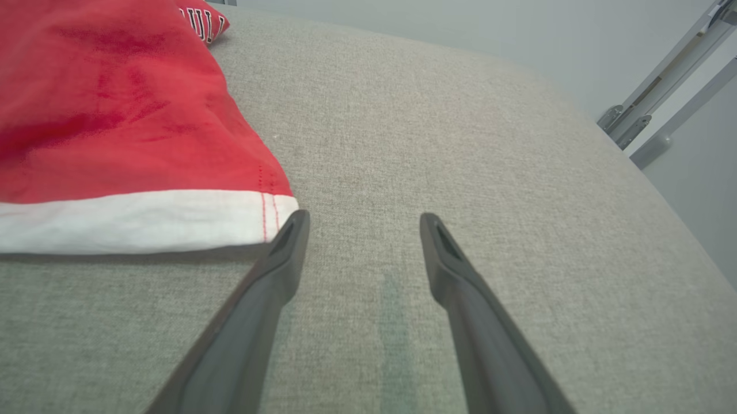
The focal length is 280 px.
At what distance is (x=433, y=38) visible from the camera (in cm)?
60.6

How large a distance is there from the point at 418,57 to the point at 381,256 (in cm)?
25.6

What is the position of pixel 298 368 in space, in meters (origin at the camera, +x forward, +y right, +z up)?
(0.102, -0.025, -0.061)

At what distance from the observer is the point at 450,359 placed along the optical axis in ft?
0.38

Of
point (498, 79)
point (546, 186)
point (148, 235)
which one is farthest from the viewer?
point (498, 79)

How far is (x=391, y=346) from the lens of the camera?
0.11 metres

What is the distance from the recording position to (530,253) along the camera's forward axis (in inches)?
6.08

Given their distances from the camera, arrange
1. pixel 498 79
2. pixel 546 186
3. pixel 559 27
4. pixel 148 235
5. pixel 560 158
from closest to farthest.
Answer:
pixel 148 235 < pixel 546 186 < pixel 560 158 < pixel 498 79 < pixel 559 27

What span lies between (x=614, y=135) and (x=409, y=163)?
88.0cm

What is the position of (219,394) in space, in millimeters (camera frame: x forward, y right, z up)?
(53, -28, -37)

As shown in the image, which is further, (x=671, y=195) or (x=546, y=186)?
(x=671, y=195)

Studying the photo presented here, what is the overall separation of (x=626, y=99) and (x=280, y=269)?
3.165 feet

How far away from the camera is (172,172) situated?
4.32 inches

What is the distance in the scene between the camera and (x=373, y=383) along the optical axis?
0.342 ft

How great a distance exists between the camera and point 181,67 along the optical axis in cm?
12.9

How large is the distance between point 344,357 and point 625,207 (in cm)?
22.7

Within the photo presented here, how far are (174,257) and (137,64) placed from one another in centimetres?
8.8

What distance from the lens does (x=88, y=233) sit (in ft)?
0.33

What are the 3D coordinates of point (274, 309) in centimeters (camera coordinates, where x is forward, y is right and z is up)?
(7.4, -2.4, -2.8)

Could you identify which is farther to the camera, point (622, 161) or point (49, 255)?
point (622, 161)

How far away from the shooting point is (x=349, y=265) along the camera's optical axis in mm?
131

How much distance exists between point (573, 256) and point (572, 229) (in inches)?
0.89
